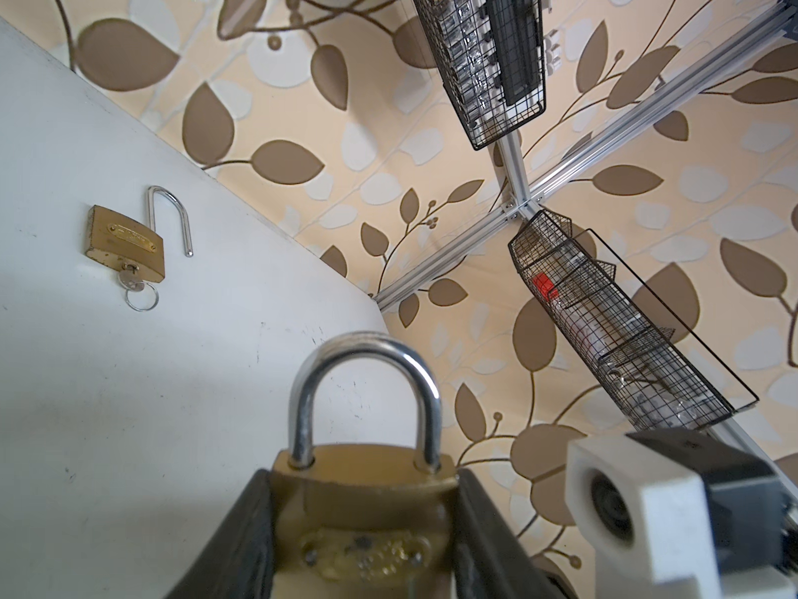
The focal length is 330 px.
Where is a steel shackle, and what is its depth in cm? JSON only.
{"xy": [363, 344], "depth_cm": 7.8}
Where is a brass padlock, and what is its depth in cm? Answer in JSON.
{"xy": [363, 508], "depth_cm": 7.5}
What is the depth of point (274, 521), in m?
0.080
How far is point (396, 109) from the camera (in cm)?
53.2
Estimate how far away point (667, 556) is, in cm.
9.4
